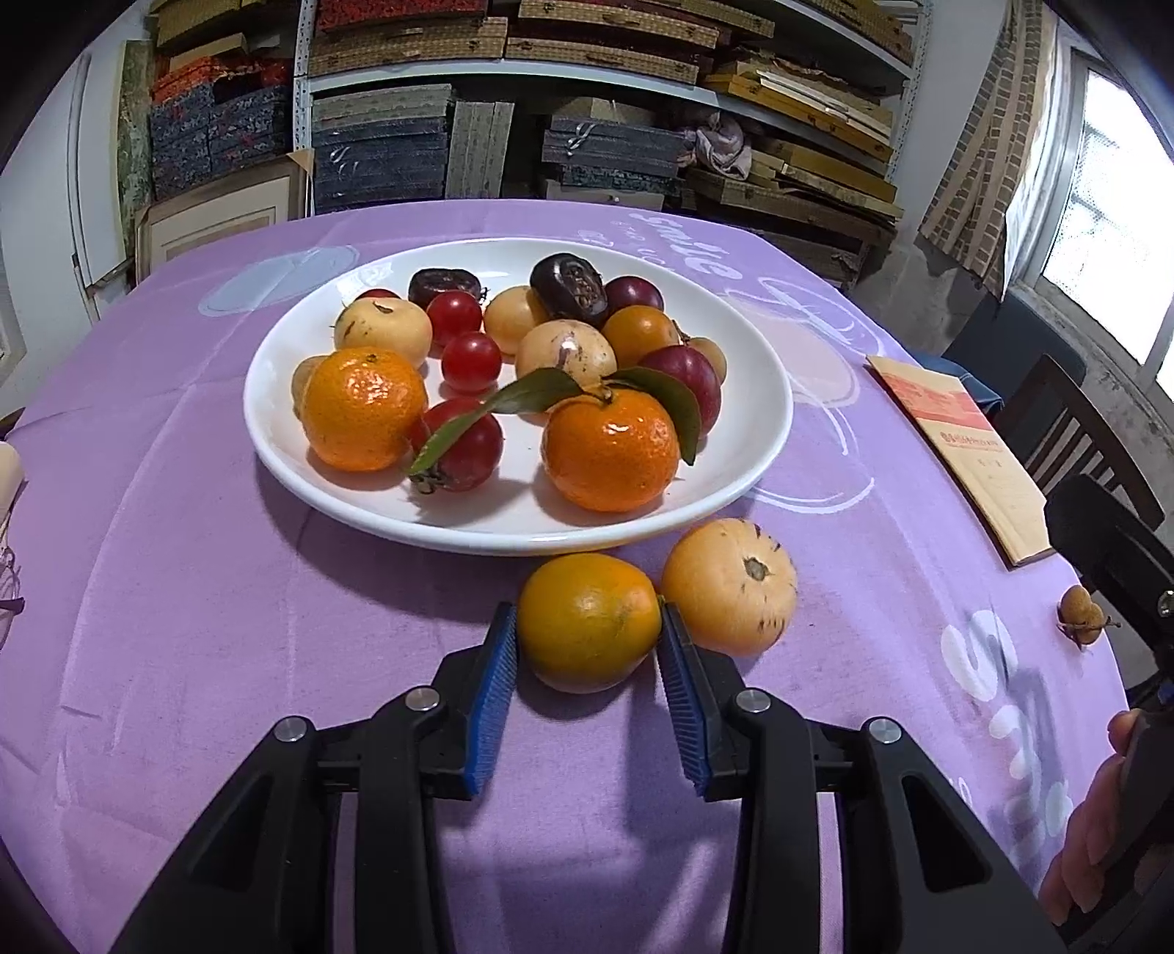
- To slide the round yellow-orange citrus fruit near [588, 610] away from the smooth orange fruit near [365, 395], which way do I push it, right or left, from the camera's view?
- Right
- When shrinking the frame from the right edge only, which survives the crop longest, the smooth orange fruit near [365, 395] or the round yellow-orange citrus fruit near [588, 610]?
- The smooth orange fruit
